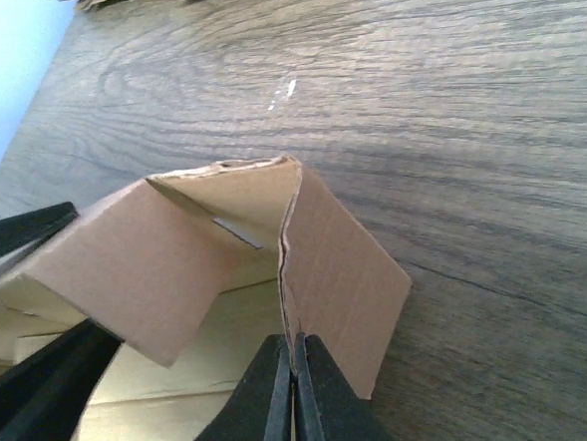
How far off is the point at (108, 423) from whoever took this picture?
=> 200 mm.
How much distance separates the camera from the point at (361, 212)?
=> 183 mm.
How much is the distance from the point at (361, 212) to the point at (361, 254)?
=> 62 mm.
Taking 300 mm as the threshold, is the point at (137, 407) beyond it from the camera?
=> No.
